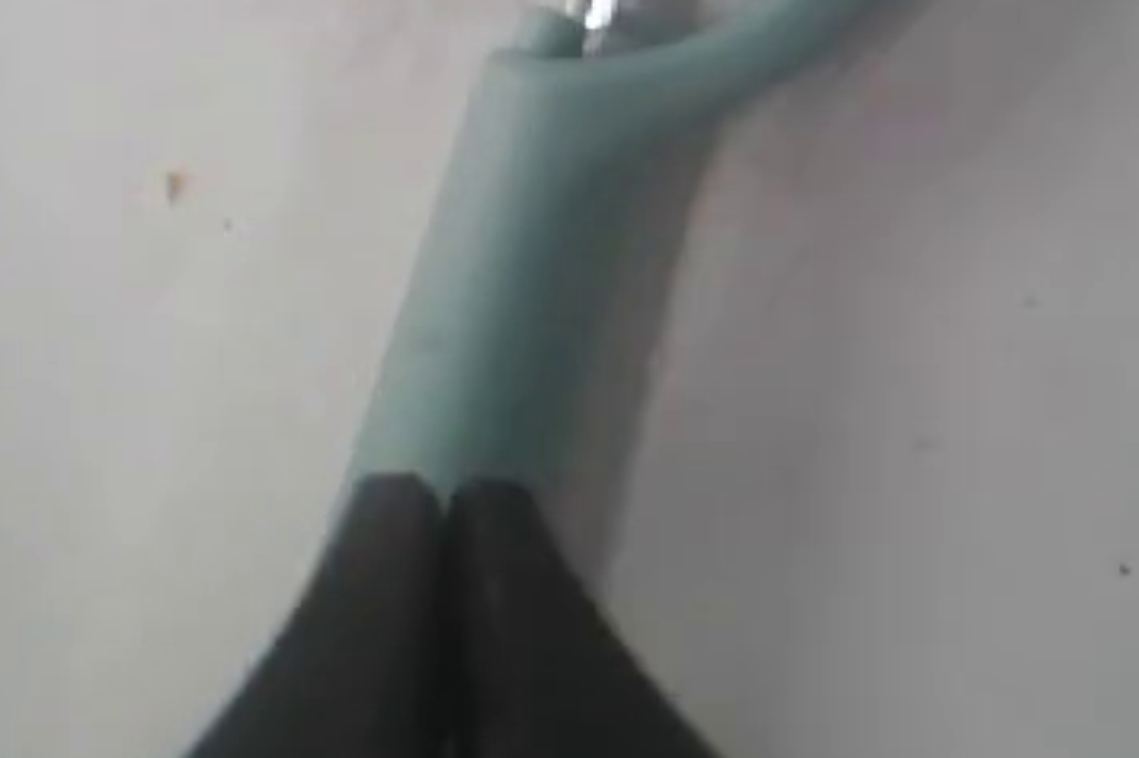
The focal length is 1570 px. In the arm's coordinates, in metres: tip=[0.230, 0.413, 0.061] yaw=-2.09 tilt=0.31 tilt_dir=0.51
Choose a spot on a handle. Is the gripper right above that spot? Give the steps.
Handle: pixel (475, 401)
Spot straight below the gripper: (509, 479)
Gap right in the image ≈ -0.003 m
Gap up in the image ≈ 0.009 m
Image right, in the arm's axes = (cos(yaw), sin(yaw)) = (cos(-2.09), sin(-2.09)) = (-0.496, -0.868)
Image up, in the arm's axes = (-sin(yaw), cos(yaw)) = (0.868, -0.496)
Move = gap right × image right + gap up × image up = -0.003 × (-0.496, -0.868) + 0.009 × (0.868, -0.496) = (0.009, -0.002) m
Goal = tip + move = (0.230, 0.413) + (0.009, -0.002) = (0.239, 0.411) m
Distance to move = √(0.009² + (-0.002)²) = 0.009 m
Lined up (within 0.02 m)? 0.009 < 0.02, so yes
